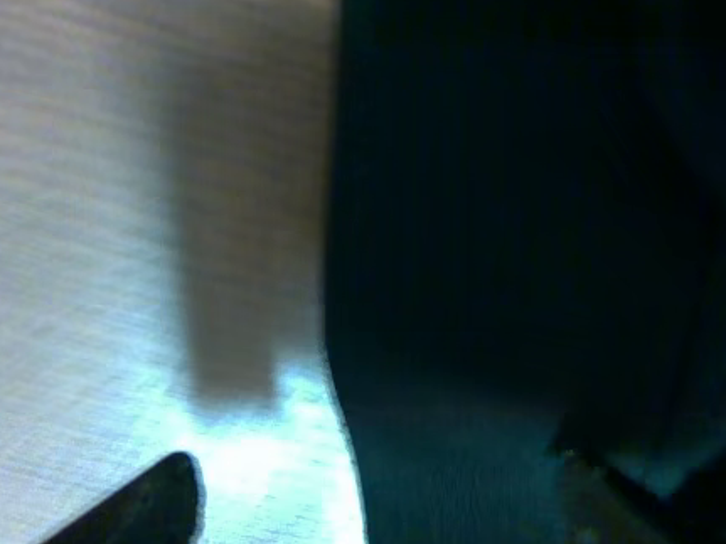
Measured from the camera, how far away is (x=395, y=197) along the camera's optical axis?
0.334ft

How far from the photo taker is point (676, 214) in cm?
10.3

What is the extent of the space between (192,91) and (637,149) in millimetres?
82

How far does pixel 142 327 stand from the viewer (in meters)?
0.111

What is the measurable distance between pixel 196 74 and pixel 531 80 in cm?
5.9

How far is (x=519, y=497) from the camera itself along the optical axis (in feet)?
0.392

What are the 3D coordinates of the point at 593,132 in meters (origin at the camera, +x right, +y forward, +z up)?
(0.042, 0.099, 0.026)

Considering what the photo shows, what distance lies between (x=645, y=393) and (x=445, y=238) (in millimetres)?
55

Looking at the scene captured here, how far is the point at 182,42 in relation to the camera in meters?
0.096

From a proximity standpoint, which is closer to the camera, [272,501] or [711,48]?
[711,48]

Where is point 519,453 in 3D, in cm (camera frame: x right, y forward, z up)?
(3.4, 11.6, -3.9)

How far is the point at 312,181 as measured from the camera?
10.3 centimetres

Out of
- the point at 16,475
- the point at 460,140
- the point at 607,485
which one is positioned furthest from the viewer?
the point at 16,475

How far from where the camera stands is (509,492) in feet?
0.390

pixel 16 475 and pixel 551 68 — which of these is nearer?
pixel 551 68

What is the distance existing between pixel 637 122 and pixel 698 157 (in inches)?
0.54

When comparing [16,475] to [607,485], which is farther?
[16,475]

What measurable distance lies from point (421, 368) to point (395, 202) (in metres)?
0.034

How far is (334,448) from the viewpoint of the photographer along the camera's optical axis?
11.9cm

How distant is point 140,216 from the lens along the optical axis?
10.5cm

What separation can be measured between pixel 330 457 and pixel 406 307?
3.9 cm

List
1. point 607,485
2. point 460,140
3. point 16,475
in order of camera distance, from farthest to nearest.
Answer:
point 16,475, point 460,140, point 607,485

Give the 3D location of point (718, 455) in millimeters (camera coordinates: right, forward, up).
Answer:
(78, 115, -40)
